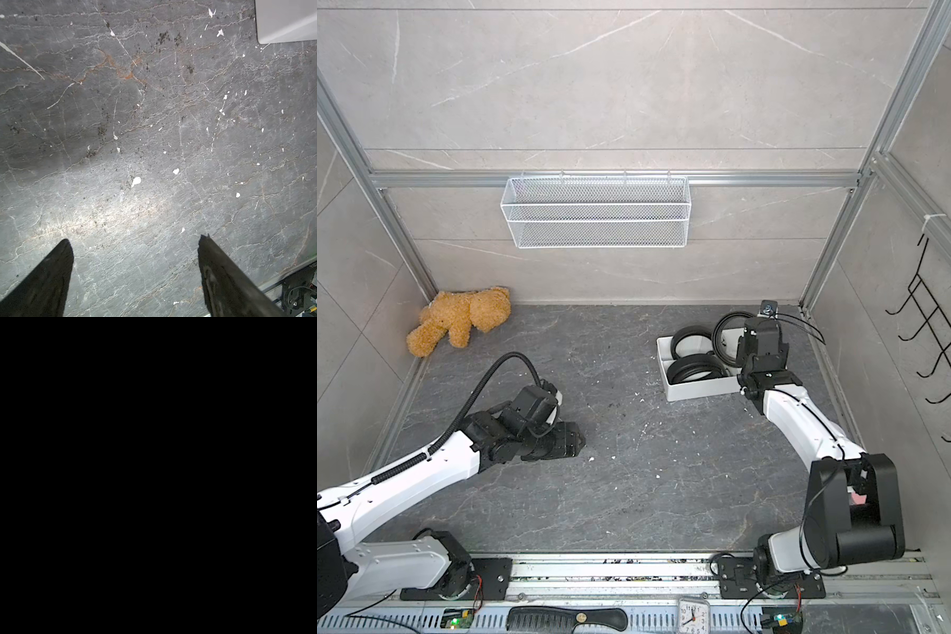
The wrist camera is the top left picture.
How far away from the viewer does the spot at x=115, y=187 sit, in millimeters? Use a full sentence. Measured from the camera, the spot at x=115, y=187 is 183 mm away.
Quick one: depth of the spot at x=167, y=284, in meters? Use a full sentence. The distance between the lens and the spot at x=167, y=284 is 0.228 m.
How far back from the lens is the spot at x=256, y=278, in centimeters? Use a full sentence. From the viewpoint of this photo, the spot at x=256, y=278 is 30.9 cm away.
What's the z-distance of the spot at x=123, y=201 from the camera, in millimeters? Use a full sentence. From the lens, the spot at x=123, y=201 is about 189 mm away.
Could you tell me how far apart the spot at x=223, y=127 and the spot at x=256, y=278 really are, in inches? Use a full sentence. Between the spot at x=223, y=127 and the spot at x=256, y=278, the distance is 9.3 in.
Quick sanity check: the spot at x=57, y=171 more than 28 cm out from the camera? no
